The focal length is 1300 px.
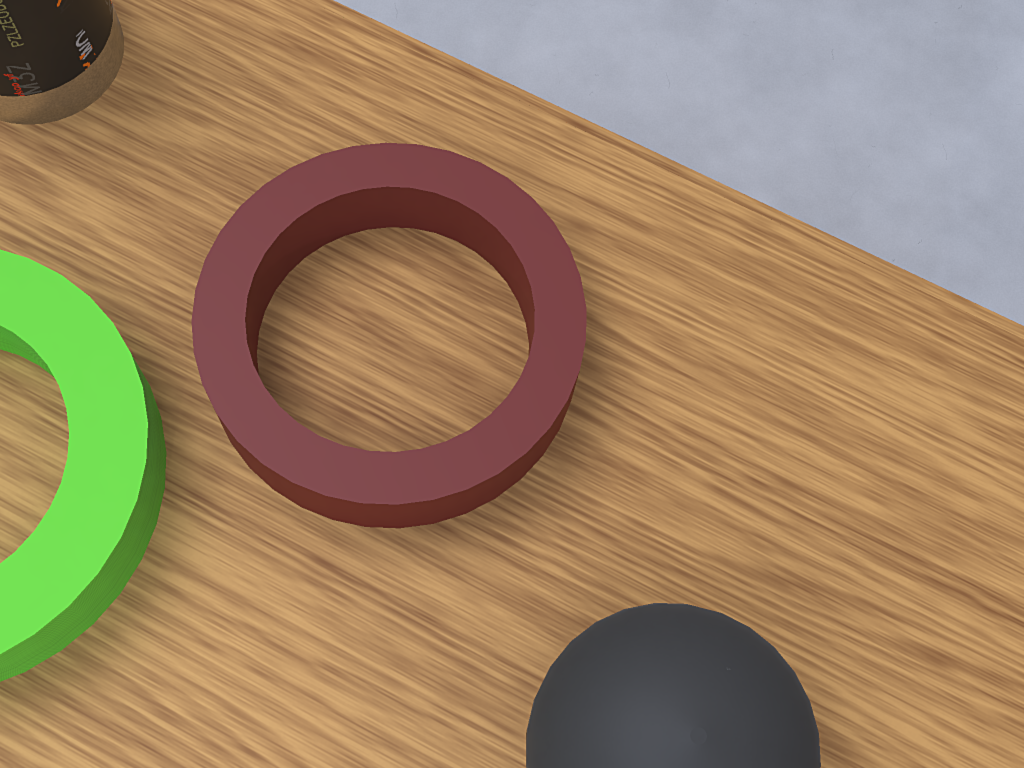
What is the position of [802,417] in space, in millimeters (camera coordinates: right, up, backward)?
(81, -9, -365)

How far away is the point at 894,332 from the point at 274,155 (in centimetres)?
18.8

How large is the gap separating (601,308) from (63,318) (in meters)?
0.146

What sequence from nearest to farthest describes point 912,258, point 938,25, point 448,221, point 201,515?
point 201,515
point 448,221
point 912,258
point 938,25

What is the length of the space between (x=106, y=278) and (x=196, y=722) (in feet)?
0.416

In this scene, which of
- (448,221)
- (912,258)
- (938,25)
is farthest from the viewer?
(938,25)

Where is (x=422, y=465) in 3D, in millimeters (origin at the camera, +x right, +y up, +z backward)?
(-23, -21, -329)

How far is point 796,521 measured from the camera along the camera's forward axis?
0.354 m

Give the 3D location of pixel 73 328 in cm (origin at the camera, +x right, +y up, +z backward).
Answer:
(-11.3, 1.4, -33.7)

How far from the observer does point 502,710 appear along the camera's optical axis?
0.332 m

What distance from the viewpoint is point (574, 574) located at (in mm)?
346

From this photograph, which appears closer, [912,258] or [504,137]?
[504,137]

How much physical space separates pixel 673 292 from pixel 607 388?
0.118ft

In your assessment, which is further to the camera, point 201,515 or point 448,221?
point 448,221

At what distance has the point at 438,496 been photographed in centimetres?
32.7

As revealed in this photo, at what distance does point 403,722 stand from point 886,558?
0.136 m

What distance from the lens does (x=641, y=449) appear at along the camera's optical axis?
1.178 ft

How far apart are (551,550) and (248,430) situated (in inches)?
3.37

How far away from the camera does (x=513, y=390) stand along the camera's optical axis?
13.29 inches

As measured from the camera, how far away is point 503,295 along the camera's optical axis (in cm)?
37.3

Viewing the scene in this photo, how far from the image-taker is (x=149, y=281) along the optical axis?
1.210ft

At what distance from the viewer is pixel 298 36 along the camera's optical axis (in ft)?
1.313
